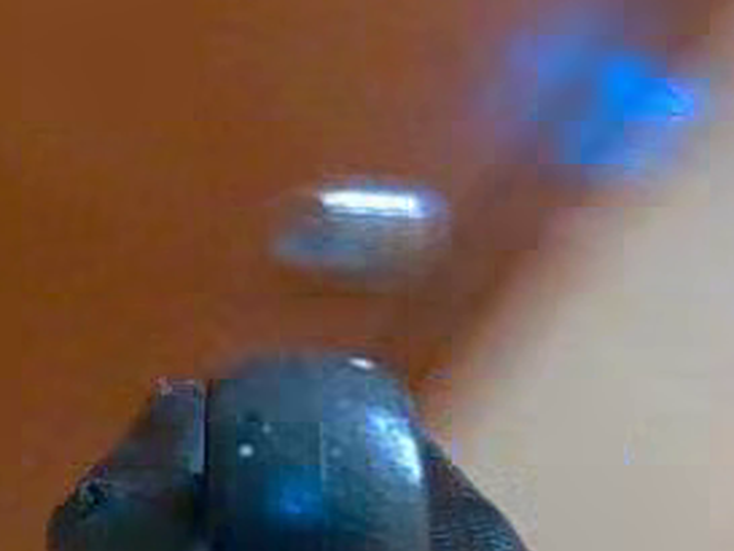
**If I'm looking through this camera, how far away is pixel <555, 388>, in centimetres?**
57.6 cm

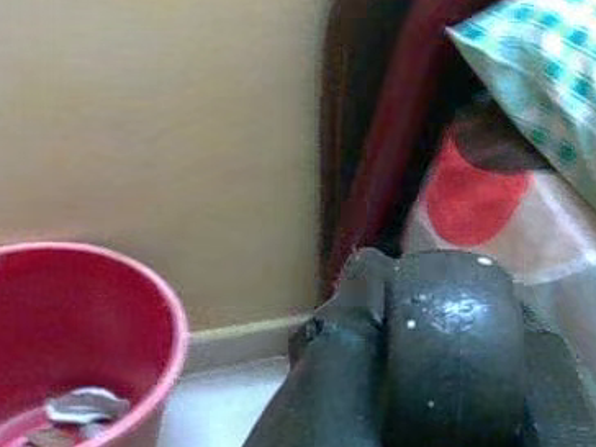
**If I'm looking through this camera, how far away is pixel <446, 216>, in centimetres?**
59.6 cm

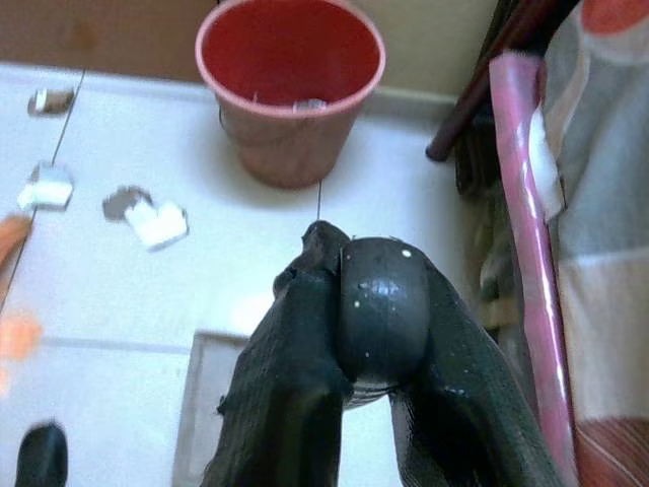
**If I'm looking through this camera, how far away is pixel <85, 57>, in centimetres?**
87.9 cm

